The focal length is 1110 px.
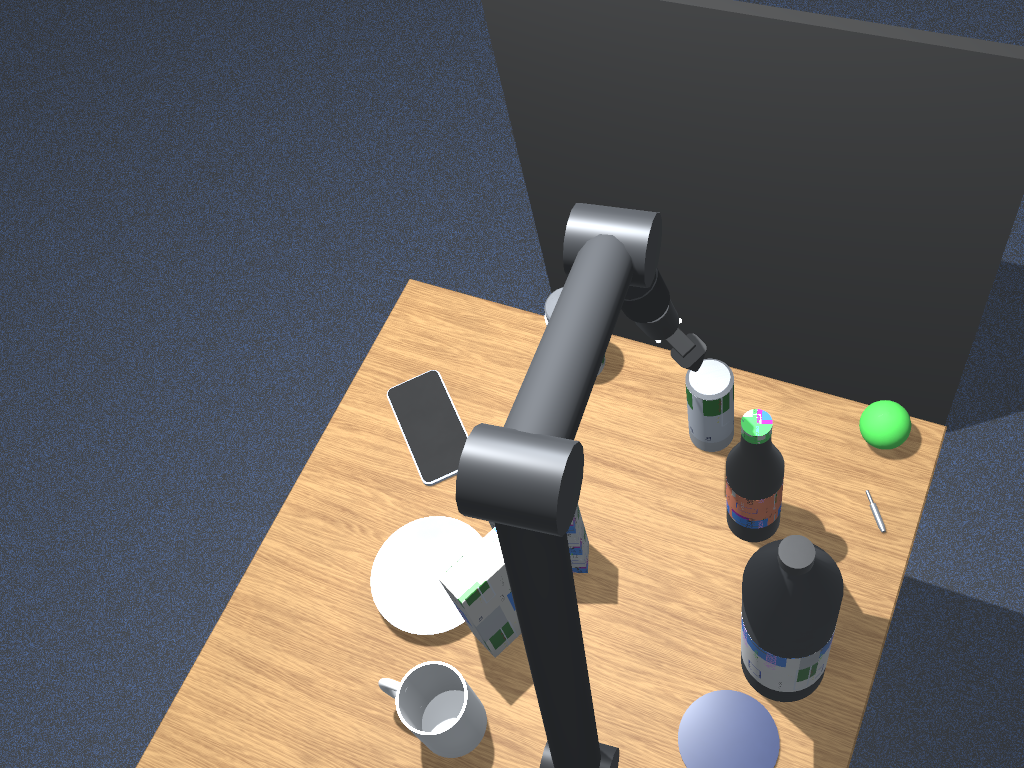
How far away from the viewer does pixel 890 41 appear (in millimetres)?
1304

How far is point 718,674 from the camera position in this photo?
1.195 m

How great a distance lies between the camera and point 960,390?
2.014 meters

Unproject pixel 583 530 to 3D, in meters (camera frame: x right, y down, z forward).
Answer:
(0.080, 0.164, 1.245)

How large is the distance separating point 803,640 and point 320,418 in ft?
4.571

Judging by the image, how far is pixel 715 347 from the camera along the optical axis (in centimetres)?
204.4

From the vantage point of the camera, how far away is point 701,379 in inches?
48.31

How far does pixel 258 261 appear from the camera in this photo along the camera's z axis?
245.4 cm

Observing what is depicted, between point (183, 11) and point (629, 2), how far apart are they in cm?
189.5

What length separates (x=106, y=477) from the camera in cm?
223.3

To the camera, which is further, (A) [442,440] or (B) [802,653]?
(A) [442,440]

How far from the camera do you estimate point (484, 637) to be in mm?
1186

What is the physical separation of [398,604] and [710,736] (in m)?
0.378

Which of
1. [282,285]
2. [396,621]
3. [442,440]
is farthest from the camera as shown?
[282,285]

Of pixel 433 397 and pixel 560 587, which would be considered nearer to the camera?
pixel 560 587

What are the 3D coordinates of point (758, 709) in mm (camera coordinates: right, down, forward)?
(258, 341, 1165)

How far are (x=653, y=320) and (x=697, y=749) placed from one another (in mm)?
487
